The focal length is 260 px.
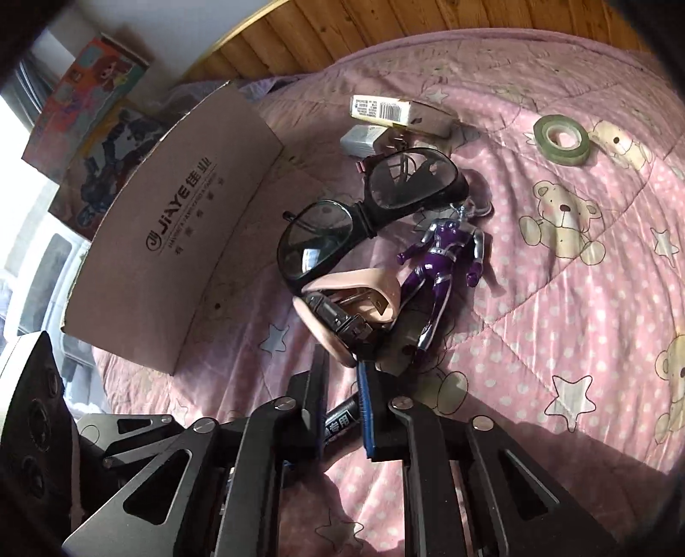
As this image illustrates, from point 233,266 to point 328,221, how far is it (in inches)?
4.52

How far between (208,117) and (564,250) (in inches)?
12.43

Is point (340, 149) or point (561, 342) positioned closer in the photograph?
point (561, 342)

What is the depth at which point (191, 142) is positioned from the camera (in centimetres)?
19.9

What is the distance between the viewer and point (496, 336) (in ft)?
0.36

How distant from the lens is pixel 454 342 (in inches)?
4.63

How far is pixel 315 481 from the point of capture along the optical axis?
0.11 m

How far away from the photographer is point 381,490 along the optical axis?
0.319 feet

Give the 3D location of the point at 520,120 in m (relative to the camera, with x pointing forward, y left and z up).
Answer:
(0.154, -0.156, 0.141)

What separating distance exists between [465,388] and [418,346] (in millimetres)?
31

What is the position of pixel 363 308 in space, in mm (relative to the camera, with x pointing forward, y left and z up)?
(134, -12, -12)

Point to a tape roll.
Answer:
[561,139]

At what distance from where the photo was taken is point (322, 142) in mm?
269

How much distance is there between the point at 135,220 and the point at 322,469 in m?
0.23

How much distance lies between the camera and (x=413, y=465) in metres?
0.05

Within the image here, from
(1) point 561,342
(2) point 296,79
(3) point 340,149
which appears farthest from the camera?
(2) point 296,79

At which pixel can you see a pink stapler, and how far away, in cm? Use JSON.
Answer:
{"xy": [355, 300], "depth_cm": 13.6}

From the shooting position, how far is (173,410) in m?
0.19

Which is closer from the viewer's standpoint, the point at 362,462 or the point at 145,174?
the point at 362,462

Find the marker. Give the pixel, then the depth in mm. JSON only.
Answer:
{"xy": [338, 422], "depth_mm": 112}

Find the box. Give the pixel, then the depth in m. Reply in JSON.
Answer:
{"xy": [180, 257], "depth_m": 0.211}
